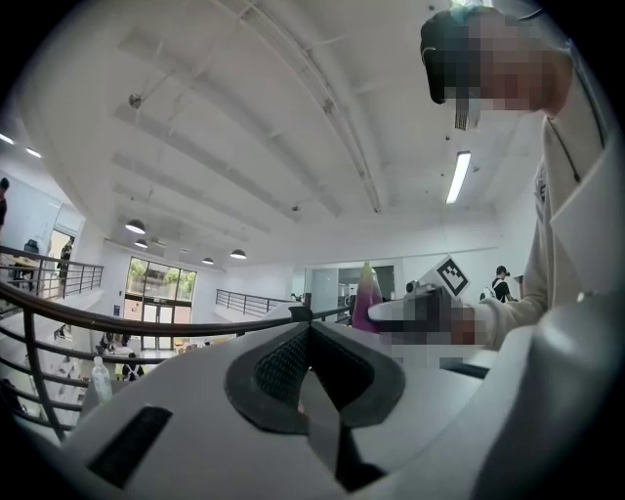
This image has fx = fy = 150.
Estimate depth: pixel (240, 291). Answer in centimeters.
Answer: 616.8 centimeters.
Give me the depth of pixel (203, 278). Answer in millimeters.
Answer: 6498 millimeters.
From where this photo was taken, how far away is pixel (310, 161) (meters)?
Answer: 2.659 meters.
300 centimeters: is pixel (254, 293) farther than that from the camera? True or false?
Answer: True.
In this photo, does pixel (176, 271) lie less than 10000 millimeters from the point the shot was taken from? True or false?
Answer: True.
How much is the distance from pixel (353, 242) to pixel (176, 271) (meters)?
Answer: 7.966 meters.
